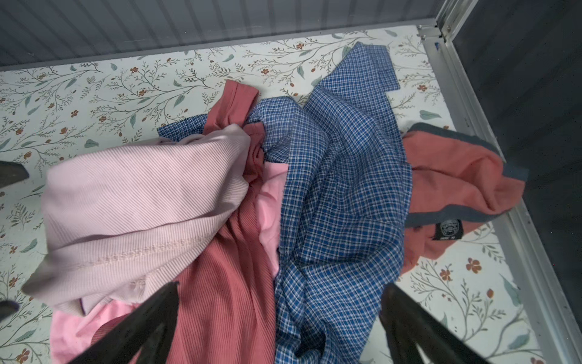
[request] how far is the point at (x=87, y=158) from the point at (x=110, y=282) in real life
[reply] 3.5 in
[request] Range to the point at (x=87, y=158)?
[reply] 6.2 in
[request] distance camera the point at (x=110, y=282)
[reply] 5.8 in
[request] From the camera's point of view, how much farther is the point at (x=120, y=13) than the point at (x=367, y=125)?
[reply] 6.3 in
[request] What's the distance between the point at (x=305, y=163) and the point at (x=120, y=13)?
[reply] 21.1 in
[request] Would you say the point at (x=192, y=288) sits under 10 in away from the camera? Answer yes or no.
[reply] Yes
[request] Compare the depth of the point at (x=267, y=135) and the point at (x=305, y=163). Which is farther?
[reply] The point at (x=267, y=135)
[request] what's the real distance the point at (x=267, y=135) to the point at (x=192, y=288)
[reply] 7.2 in
